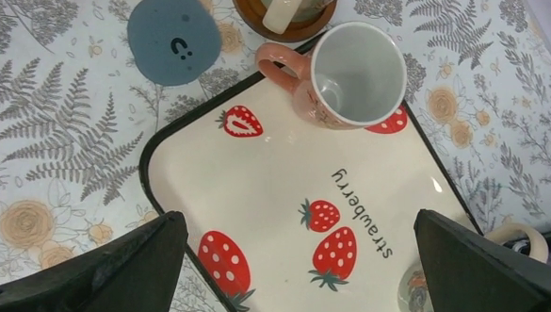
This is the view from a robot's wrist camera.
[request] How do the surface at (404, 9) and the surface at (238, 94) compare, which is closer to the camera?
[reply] The surface at (238, 94).
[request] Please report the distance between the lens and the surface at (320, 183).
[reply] 410 millimetres.
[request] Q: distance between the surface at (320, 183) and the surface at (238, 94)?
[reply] 119 millimetres.
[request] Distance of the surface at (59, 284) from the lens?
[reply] 82 millimetres.
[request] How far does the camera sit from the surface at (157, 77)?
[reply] 382 millimetres.
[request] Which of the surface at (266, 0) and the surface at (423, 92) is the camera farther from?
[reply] The surface at (423, 92).
